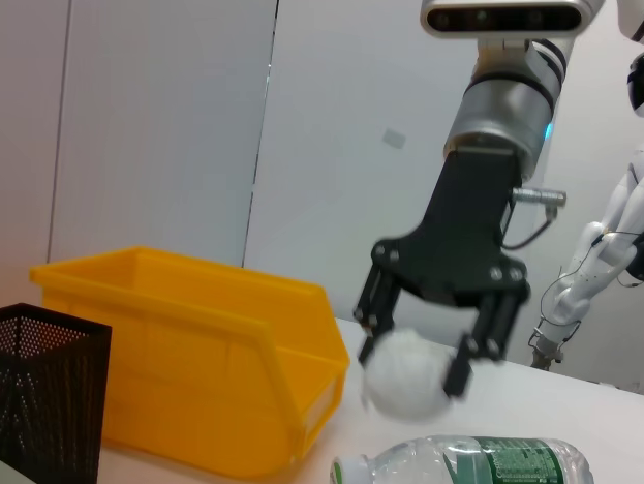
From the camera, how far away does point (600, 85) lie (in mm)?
2310

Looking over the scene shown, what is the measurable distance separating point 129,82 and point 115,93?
0.025m

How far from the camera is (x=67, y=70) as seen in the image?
54.5 cm

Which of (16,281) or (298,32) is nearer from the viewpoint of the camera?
(16,281)

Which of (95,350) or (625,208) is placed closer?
(95,350)

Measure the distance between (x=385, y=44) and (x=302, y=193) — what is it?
0.237 meters

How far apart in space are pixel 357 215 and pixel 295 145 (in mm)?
138

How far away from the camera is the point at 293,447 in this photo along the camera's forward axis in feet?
1.391

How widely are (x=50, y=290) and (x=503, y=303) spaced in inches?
12.37

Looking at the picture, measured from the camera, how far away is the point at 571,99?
2.346 m

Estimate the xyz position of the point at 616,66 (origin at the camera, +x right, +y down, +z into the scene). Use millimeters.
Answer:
(1054, -628, 2283)

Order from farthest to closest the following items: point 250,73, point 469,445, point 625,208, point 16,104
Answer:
point 625,208
point 250,73
point 16,104
point 469,445

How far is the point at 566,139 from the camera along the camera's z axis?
2369mm

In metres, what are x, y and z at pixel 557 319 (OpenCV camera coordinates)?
(0.734, 0.241, 1.982)

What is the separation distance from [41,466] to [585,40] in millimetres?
2394

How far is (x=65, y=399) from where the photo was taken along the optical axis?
36.2 centimetres

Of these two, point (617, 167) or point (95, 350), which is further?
point (617, 167)

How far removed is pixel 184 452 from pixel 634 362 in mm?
2413

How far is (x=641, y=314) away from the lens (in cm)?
243.0

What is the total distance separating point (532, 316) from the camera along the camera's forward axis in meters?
2.341

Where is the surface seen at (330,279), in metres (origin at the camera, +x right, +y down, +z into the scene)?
(0.012, 0.056, 0.931)

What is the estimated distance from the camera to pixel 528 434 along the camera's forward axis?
60.2cm

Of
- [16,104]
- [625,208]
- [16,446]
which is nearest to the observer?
[16,446]
